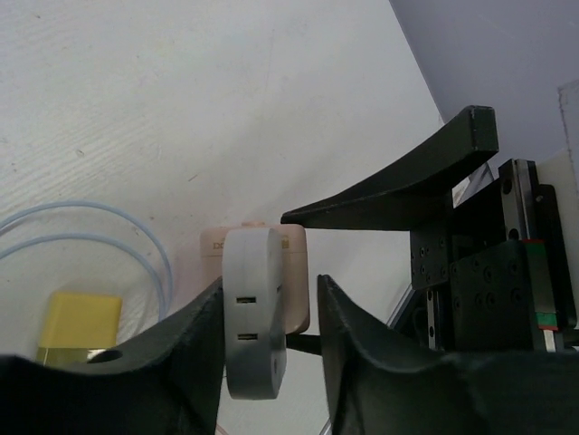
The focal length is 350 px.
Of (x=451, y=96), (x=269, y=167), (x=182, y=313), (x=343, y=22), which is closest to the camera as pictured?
(x=182, y=313)

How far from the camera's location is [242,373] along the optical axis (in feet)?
0.405

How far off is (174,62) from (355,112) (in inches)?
8.63

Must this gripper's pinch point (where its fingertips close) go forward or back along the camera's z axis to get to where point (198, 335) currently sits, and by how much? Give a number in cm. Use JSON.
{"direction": "back", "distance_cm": 6.1}

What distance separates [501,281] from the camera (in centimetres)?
12.5

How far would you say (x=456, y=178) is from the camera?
0.149m

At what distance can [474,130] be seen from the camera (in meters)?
0.130

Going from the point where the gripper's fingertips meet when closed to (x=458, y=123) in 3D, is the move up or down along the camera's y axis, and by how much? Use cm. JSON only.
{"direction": "up", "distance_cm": 6.2}

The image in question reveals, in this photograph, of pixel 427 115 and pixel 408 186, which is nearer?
pixel 408 186

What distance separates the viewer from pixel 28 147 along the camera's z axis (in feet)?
0.741

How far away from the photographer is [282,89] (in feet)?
1.181

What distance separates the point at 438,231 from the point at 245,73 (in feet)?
0.798

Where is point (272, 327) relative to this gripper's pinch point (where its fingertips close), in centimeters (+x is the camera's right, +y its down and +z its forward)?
(0.0, 1.6, -1.5)

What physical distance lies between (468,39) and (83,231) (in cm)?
55.8

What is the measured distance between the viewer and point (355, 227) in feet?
0.701

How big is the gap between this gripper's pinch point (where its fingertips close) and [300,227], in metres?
0.047

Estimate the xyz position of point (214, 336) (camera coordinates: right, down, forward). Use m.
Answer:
(-0.024, 0.035, 0.105)

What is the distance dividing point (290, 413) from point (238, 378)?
0.245 m

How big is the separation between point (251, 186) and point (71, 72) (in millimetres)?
160

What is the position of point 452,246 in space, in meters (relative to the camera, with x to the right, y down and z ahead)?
(0.075, 0.012, 0.168)

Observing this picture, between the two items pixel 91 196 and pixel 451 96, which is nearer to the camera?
pixel 91 196

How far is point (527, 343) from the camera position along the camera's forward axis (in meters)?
0.111

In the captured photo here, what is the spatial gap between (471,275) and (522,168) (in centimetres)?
4.6

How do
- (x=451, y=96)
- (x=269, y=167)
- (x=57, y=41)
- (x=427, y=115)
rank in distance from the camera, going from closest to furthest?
(x=57, y=41), (x=269, y=167), (x=427, y=115), (x=451, y=96)

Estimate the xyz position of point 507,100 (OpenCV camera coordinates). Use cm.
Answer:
(32.5, -18.4, 53.6)

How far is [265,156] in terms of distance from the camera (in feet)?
1.115

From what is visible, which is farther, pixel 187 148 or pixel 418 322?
pixel 418 322
